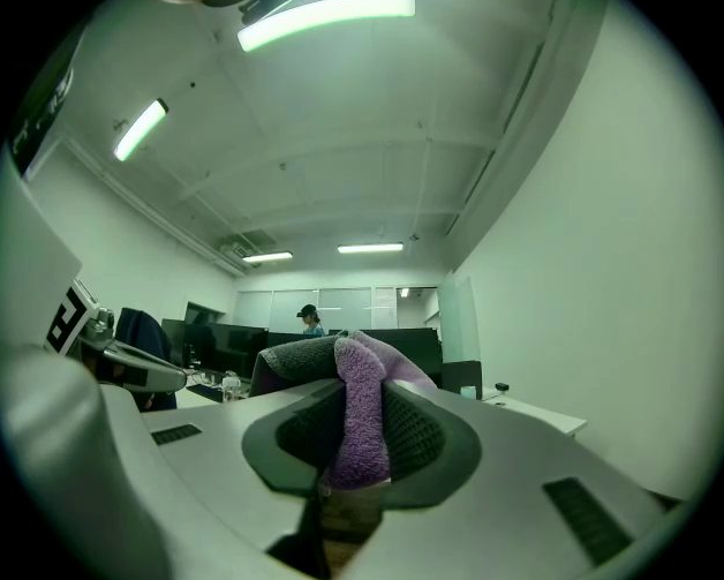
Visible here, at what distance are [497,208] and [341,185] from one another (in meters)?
2.579

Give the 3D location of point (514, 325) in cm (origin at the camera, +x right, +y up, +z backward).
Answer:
(176.0, -40.6, -160.3)

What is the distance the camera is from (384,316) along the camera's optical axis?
3.766 metres

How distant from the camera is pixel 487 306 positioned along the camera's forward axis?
87.56 inches

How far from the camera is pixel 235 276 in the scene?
4.695 metres

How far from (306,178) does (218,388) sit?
318.9 centimetres

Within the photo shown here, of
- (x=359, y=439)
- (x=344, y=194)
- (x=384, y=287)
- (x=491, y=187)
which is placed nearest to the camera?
(x=359, y=439)

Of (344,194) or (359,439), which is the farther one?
(344,194)

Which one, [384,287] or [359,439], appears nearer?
[359,439]

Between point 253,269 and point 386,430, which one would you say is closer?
point 386,430

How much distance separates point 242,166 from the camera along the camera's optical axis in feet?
7.280

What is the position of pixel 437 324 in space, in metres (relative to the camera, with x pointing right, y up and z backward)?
(1.711, -0.783, -3.731)

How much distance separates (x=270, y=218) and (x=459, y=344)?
4.640 metres

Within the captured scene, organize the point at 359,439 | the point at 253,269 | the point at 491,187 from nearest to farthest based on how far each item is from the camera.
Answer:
the point at 359,439, the point at 491,187, the point at 253,269

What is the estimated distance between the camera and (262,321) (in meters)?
4.125

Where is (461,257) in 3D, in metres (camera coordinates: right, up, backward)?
(2.025, 0.666, -3.243)

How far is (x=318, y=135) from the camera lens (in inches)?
75.99

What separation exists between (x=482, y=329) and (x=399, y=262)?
7.745 feet

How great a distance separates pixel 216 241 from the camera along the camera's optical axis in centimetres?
388.9

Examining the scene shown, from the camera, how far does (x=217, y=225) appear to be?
3.514m

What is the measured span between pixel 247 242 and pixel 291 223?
156.4cm

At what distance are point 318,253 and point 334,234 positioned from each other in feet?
2.112

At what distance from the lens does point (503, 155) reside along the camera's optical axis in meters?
1.661
